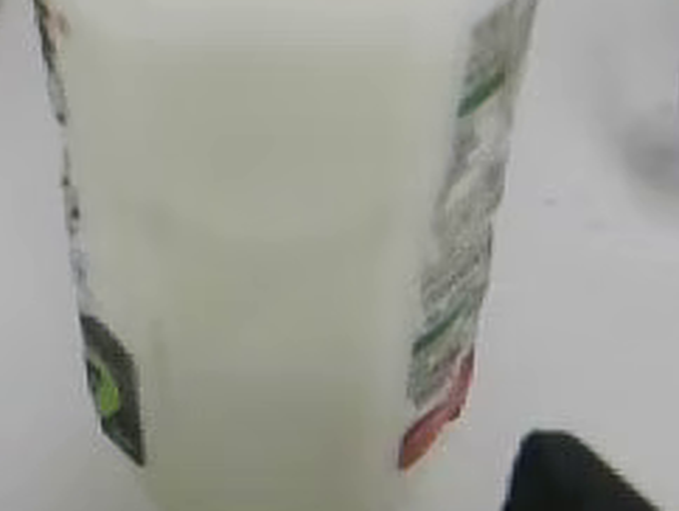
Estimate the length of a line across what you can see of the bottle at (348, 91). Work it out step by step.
Actual size ~ 4.9 cm
Edges: (51, 91), (514, 91)
Apparent size = 514 - 51 = 463 px
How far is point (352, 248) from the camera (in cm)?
14.6
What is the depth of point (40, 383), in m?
0.213
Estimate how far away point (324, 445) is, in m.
0.174
